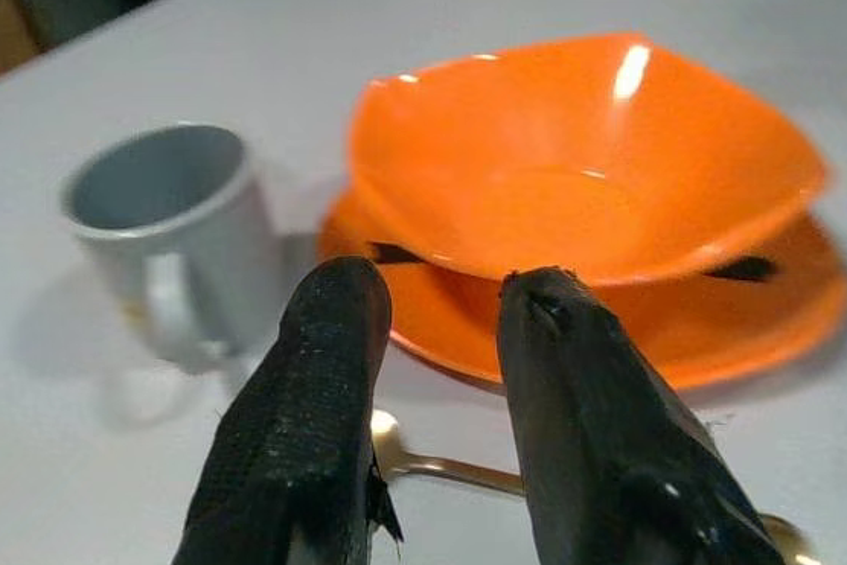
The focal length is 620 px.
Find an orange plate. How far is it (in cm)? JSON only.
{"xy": [604, 157], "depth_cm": 32.7}
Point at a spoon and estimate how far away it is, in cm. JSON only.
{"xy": [396, 462], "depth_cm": 22.2}
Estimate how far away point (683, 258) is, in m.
0.217
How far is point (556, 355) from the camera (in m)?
0.073
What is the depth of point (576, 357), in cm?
7.1
